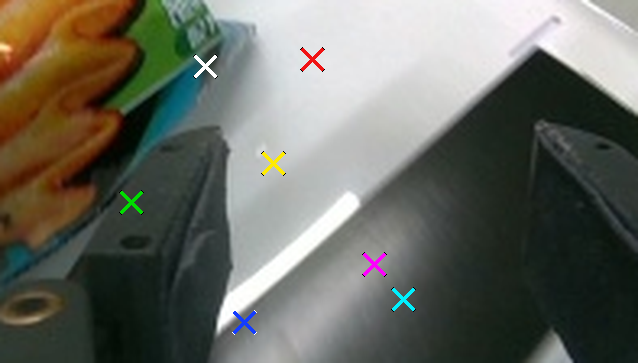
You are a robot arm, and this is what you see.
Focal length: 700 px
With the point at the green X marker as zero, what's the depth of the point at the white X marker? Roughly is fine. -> about 12 centimetres
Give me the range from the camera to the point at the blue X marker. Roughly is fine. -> about 14 centimetres
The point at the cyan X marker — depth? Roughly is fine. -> about 15 centimetres
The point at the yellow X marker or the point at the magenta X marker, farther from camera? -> the point at the yellow X marker
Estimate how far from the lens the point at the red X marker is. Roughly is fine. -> about 25 centimetres
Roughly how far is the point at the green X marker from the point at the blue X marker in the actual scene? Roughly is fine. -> about 6 centimetres
